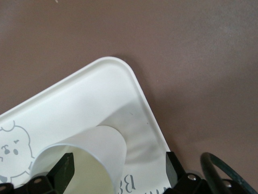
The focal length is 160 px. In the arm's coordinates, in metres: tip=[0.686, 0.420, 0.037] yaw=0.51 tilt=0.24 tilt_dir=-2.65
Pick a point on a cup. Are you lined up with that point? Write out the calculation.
Cup: pixel (100, 145)
Spot straight below the gripper: (119, 154)
Gap right in the picture: about -0.012 m
Gap up in the picture: about 0.017 m
Picture right, in the arm's axes = (cos(yaw), sin(yaw)) = (cos(0.51), sin(0.51)) = (0.873, 0.488)
Picture up, in the arm's axes = (-sin(yaw), cos(yaw)) = (-0.488, 0.873)
Move = gap right * picture right + gap up * picture up = -0.012 * (0.873, 0.488) + 0.017 * (-0.488, 0.873) = (-0.019, 0.009) m
New position = tip + move = (0.686, 0.420) + (-0.019, 0.009) = (0.667, 0.429) m
Distance to move = sqrt((-0.019)^2 + 0.009^2) = 0.021 m
Lined up (within 0.02 m)? 0.021 >= 0.02, so no
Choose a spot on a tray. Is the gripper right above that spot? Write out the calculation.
Tray: pixel (92, 93)
Spot straight below the gripper: (119, 154)
Gap right in the picture: about -0.045 m
Gap up in the picture: about 0.062 m
Picture right, in the arm's axes = (cos(yaw), sin(yaw)) = (cos(0.51), sin(0.51)) = (0.873, 0.488)
Picture up, in the arm's axes = (-sin(yaw), cos(yaw)) = (-0.488, 0.873)
Move = gap right * picture right + gap up * picture up = -0.045 * (0.873, 0.488) + 0.062 * (-0.488, 0.873) = (-0.070, 0.032) m
New position = tip + move = (0.686, 0.420) + (-0.070, 0.032) = (0.616, 0.452) m
Distance to move = sqrt((-0.070)^2 + 0.032^2) = 0.077 m
Lined up (within 0.02 m)? 0.077 >= 0.02, so no
